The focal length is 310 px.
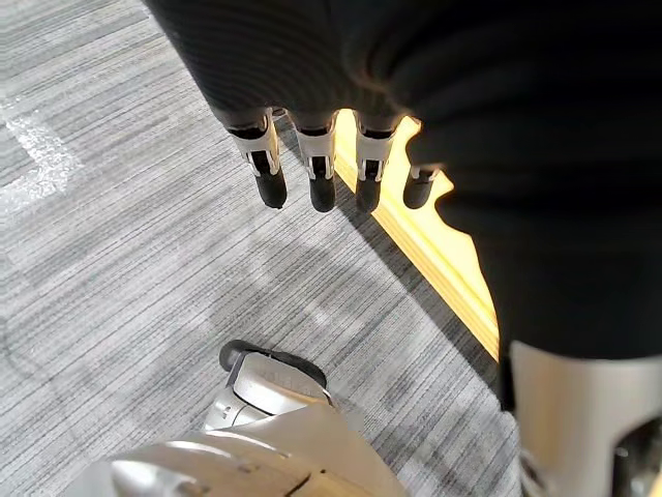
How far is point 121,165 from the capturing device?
0.57 meters

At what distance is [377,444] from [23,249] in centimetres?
67.3

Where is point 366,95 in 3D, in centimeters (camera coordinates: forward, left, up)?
(8.0, -0.6, 4.1)

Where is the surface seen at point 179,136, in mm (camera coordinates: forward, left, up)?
(600, 307, 230)

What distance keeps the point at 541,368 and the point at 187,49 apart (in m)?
0.10

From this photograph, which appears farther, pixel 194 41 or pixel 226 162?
pixel 226 162

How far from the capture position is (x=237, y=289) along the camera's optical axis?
0.56 metres

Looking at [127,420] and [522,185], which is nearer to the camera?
[522,185]

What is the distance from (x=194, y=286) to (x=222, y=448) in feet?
1.37

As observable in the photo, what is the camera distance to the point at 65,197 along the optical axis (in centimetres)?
54.0

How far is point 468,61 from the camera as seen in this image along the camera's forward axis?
0.05 m

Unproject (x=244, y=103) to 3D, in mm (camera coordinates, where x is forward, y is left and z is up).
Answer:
(88, 27, 43)

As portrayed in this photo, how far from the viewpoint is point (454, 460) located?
0.57 meters

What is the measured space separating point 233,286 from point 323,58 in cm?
53.6

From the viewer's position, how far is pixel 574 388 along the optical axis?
6.0 centimetres

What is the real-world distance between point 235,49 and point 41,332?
0.64 meters

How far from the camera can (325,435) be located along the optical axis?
252 millimetres

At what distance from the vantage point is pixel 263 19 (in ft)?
0.20

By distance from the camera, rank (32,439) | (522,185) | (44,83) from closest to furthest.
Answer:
(522,185) → (32,439) → (44,83)

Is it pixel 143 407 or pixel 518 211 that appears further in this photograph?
pixel 143 407

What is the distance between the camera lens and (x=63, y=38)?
1.984ft

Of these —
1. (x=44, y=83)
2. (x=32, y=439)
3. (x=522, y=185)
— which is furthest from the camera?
(x=44, y=83)

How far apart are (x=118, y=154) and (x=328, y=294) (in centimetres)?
45.6
